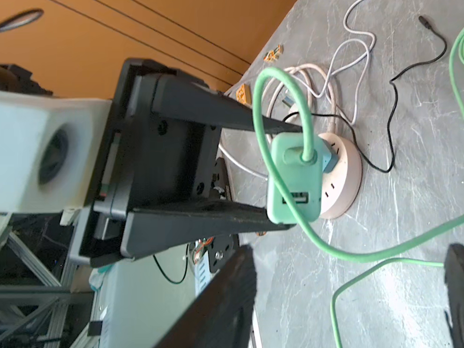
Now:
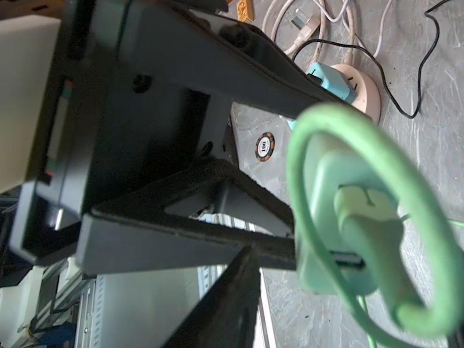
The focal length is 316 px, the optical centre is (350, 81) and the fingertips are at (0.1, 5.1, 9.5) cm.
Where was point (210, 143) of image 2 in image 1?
[202, 183]
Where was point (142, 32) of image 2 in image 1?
[166, 93]
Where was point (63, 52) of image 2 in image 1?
[114, 116]
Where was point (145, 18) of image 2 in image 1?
[168, 85]
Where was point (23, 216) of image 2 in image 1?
[81, 232]
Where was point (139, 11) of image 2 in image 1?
[164, 82]
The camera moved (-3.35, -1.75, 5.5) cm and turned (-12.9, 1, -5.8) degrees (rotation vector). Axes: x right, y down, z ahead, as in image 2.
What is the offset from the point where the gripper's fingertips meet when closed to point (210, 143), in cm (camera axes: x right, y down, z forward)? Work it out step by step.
Match in image 1: (202, 183)
Lens distortion: small, but non-square pixels can throw off triangulation
Depth by eye ≈ 15.4 cm
Right of the camera ≈ -6.8 cm
Down from the camera ≈ 2.8 cm
From the fingertips = (right, down, depth) − fingertips = (-6.8, 2.8, 15.4) − (0.1, 5.1, 9.5) = (-6.9, -2.3, 5.9) cm
Between the fingers? no
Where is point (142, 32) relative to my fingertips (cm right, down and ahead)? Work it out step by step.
Match in image 1: (166, 93)
Lens distortion: small, but non-square pixels can throw off triangulation
Depth by eye ≈ 9.5 cm
Right of the camera = (x − centre x) × depth / focal length = (142 − 350) × 9.5 / 316 = -6.3 cm
Down from the camera = (y − centre y) × depth / focal length = (32 − 81) × 9.5 / 316 = -1.5 cm
From the fingertips = (right, down, depth) − fingertips = (-6.3, -1.5, 9.5) − (0.1, 5.1, 9.5) = (-6.4, -6.6, 0.0) cm
Between the fingers? no
